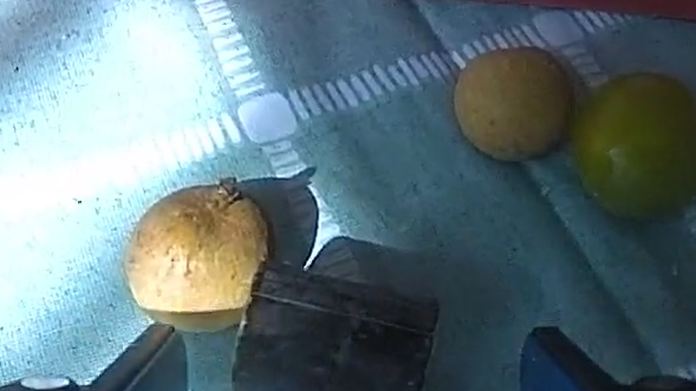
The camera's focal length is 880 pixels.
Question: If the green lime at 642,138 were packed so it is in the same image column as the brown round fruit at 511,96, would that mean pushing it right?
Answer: no

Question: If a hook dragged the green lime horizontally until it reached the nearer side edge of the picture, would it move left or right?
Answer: right

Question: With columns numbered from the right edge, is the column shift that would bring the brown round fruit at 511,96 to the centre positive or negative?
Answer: positive

